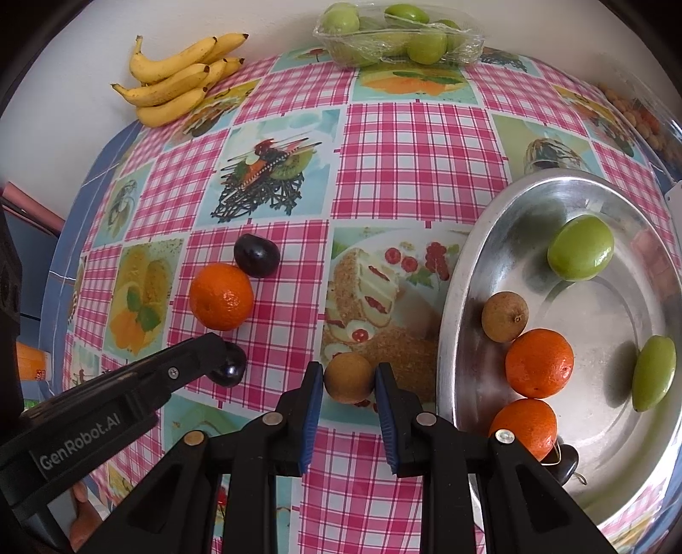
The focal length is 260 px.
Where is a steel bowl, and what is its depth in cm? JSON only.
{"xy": [498, 256], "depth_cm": 12.4}
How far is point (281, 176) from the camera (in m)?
0.18
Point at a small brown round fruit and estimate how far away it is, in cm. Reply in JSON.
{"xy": [505, 310], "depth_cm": 10.7}
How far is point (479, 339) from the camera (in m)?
0.12
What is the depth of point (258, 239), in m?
0.14
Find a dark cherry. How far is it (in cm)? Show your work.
Position in the image: (256, 255)
Opposite edges: (249, 275), (262, 237)
Span in pixels = sqrt((262 - 249)**2 + (275 - 237)**2) = 40 px
True span ~ 2.3 cm
Depth = focal length * true span / span in pixels = 260 * 2.3 / 40 = 14.9 cm
